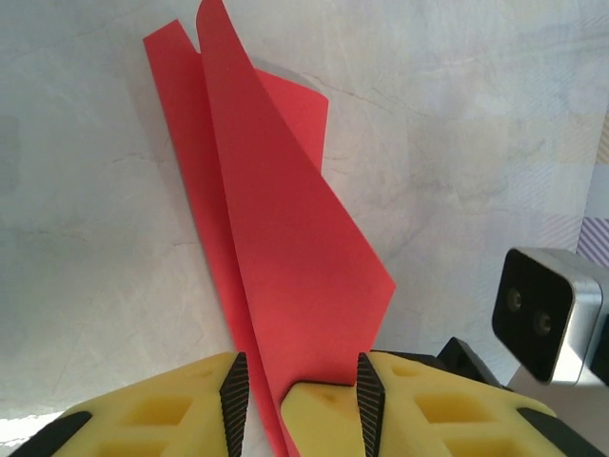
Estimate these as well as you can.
Along the camera's viewing axis, the paper at (305, 289) is 5 inches out.
